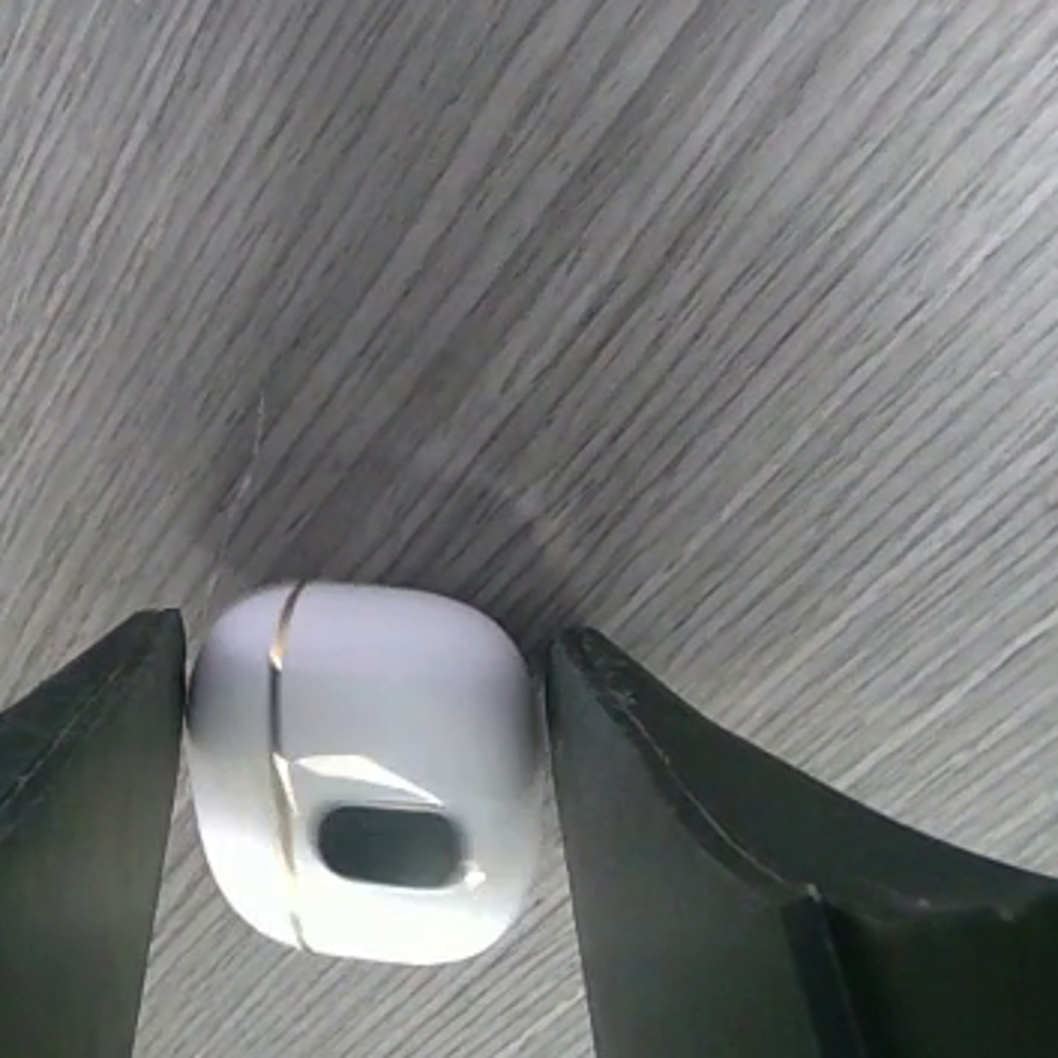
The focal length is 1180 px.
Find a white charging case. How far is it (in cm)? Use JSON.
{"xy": [367, 720], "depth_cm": 13.6}
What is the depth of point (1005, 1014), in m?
0.047
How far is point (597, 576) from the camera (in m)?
0.145
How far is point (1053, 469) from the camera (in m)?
0.125
